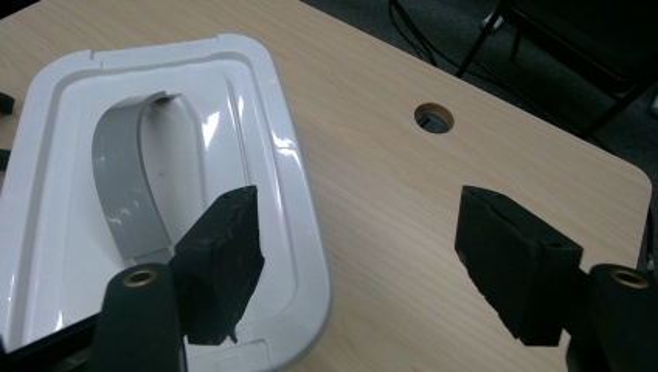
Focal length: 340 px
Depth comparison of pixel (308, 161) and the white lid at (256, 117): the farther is pixel (308, 161).
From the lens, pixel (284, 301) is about 0.17 metres away.
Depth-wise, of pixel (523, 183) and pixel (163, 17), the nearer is pixel (523, 183).
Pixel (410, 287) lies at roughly 0.31 metres from the camera.
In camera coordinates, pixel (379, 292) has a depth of 0.31 metres.
